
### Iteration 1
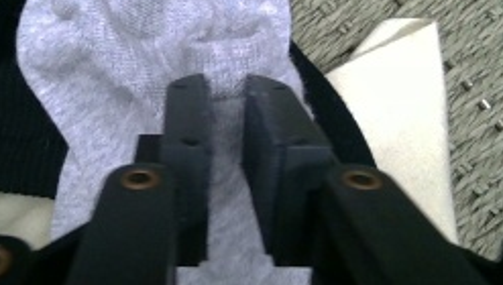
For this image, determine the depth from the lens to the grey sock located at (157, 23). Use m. 0.123
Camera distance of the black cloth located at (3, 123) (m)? 0.140
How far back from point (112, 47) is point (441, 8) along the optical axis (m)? 0.065
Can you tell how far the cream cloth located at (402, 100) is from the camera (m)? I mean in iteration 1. 0.163
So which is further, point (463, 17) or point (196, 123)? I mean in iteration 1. point (463, 17)

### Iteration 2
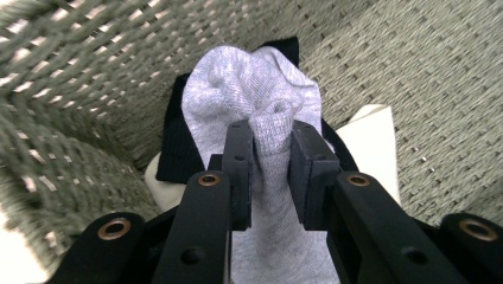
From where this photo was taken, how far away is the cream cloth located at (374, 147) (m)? 0.181
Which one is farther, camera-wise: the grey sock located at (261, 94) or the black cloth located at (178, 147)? black cloth
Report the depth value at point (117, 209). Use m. 0.136

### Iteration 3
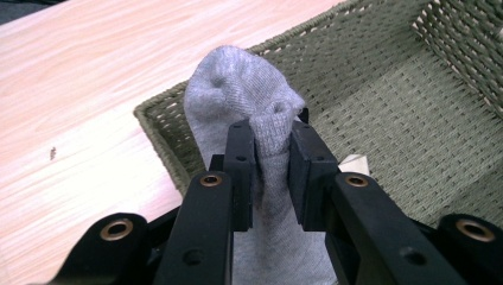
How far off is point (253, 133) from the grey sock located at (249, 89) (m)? 0.030

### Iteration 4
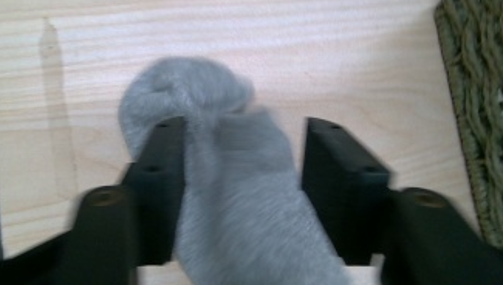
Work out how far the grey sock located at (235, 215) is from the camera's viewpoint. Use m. 0.155
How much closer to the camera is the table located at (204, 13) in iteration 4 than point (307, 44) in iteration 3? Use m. 0.078
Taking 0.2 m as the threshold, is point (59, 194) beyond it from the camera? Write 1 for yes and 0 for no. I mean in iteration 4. 0

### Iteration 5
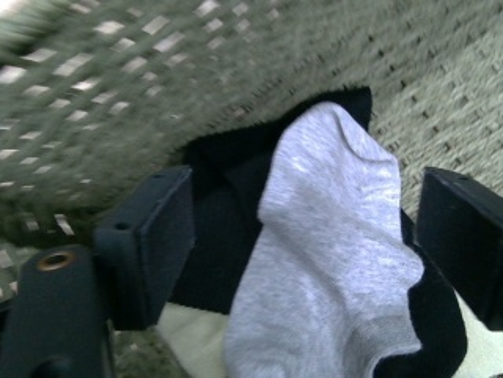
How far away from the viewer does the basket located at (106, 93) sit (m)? 0.116
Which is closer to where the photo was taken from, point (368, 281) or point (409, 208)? point (368, 281)

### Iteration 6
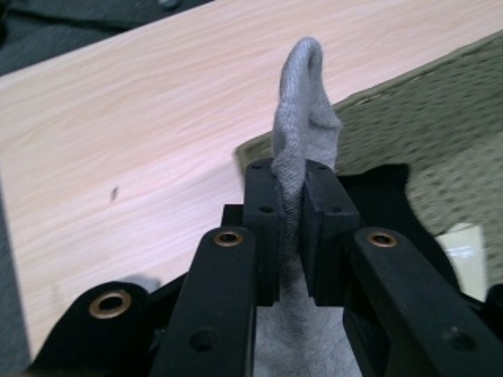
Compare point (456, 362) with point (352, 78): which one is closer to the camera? point (456, 362)
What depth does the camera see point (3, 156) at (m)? 0.395
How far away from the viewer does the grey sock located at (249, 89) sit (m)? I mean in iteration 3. 0.126
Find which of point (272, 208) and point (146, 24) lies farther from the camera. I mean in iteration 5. point (272, 208)
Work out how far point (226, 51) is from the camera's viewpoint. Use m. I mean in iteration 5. 0.134
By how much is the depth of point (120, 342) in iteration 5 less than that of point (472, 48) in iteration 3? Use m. 0.177
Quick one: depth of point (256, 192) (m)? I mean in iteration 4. 0.159
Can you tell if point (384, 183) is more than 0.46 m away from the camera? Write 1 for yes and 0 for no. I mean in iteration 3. 0
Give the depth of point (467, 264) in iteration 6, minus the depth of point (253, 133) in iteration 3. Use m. 0.188
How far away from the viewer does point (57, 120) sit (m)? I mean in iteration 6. 0.409
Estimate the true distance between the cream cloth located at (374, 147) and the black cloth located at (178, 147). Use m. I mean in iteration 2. 0.136
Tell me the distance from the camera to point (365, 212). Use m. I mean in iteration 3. 0.062
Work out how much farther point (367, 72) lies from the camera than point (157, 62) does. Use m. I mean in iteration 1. 0.041
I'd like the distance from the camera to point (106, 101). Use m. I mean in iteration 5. 0.120
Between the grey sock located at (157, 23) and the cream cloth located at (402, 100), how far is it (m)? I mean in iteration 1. 0.091
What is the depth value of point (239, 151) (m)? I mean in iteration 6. 0.242
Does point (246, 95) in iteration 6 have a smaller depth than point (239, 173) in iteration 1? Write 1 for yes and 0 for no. 0
